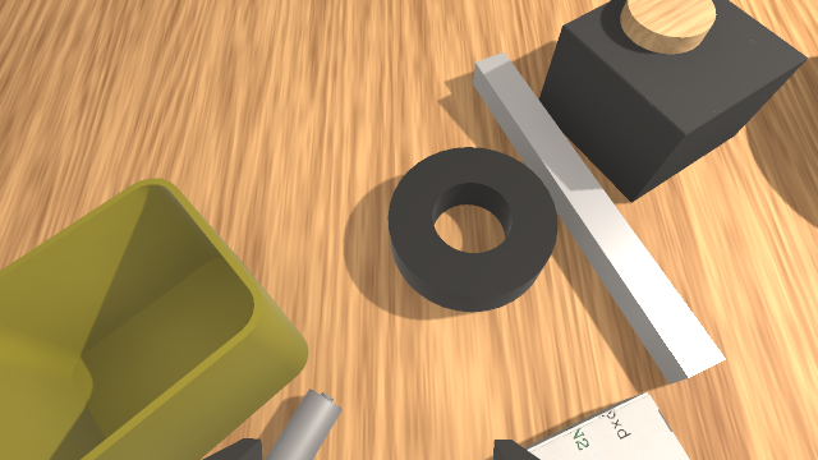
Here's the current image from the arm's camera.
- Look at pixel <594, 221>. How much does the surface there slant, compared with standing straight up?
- roughly 90°
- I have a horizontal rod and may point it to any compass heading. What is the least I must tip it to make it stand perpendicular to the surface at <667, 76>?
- roughly 90°
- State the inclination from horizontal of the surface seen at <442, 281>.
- roughly 1°
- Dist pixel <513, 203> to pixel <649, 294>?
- roughly 62 mm
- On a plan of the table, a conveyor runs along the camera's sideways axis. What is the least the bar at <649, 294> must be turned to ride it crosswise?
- roughly 21°
